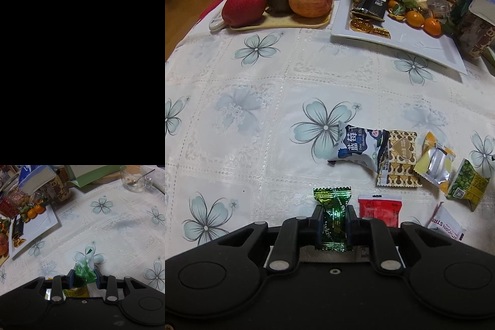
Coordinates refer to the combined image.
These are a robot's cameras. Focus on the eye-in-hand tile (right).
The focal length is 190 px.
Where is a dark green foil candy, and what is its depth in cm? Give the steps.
Location: (334, 218)
Endpoints: (332, 187), (333, 250)
Size in the image = √((333 − 332)² + (250 − 187)²) = 63 px
Physical size ≈ 5.3 cm
Depth = focal length × physical size ÷ size in the image = 190 × 5.3 ÷ 63 = 16.0 cm
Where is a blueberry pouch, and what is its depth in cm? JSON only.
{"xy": [357, 147], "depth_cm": 18.3}
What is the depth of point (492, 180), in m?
0.222
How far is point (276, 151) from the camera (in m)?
0.200
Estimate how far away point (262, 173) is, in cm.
19.3
